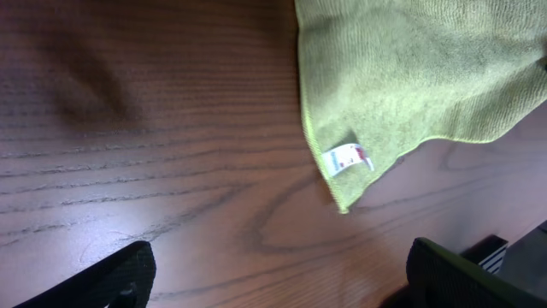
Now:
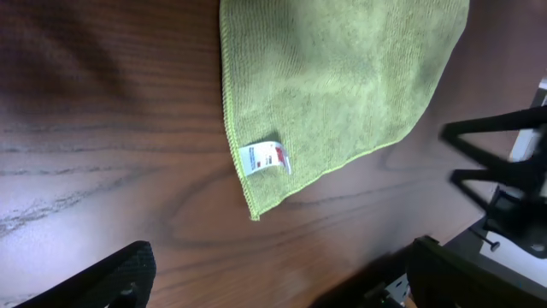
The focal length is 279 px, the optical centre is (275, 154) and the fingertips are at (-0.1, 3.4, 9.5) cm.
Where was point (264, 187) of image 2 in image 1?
[349, 183]
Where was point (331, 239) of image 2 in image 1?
[396, 242]
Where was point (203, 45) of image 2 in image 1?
[282, 74]
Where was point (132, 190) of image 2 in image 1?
[233, 204]
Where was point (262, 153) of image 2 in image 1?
[344, 155]
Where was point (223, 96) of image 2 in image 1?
[304, 115]
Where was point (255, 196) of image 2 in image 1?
[342, 192]
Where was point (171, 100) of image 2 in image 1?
[261, 124]
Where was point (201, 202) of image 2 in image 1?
[287, 210]
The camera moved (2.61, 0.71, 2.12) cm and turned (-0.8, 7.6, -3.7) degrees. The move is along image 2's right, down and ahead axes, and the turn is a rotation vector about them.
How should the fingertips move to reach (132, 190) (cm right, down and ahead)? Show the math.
Same point in image 1: (233, 204)
Lens distortion: small
With the camera's turn undone = (233, 204) rotated by (0.8, -7.6, 3.7) degrees = (191, 197)
Shift in x = 191 − 132 = 59 px
Pixels from centre = 191 − 275 = -84 px
Depth = (focal length × move right − pixels from centre × move ahead) / shift = (279 × 2.61 − (-84) × 2.12) / 59 = (728.19 − (-178.08)) / 59 = 906.27 / 59 = 15.4 cm
Right of the camera = (x − centre x) × depth / focal length = (132 − 275) × 15.4 / 279 = -7.9 cm
Down from the camera = (y − centre y) × depth / focal length = (190 − 154) × 15.4 / 279 = 2.0 cm
Offset = (right, down, depth) − fingertips = (-7.9, 2.0, 15.4) − (-0.1, 3.4, 9.5) = (-7.8, -1.4, 5.9) cm
If I closed now, would that point be between the fingertips? no
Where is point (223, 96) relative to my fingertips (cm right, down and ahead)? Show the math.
Same point in image 1: (304, 115)
Lens distortion: small
With the camera's turn undone = (304, 115) rotated by (0.8, -7.6, 3.7) degrees = (270, 112)
Shift in x = 270 − 223 = 47 px
Pixels from centre = 270 − 275 = -5 px
Depth = (focal length × move right − pixels from centre × move ahead) / shift = (279 × 2.61 − (-5) × 2.12) / 47 = (728.19 − (-10.6)) / 47 = 738.79 / 47 = 15.7 cm
Right of the camera = (x − centre x) × depth / focal length = (223 − 275) × 15.7 / 279 = -2.9 cm
Down from the camera = (y − centre y) × depth / focal length = (96 − 154) × 15.7 / 279 = -3.3 cm
Offset = (right, down, depth) − fingertips = (-2.9, -3.3, 15.7) − (-0.1, 3.4, 9.5) = (-2.8, -6.7, 6.2) cm
If I closed now, would that point be between the fingertips? no
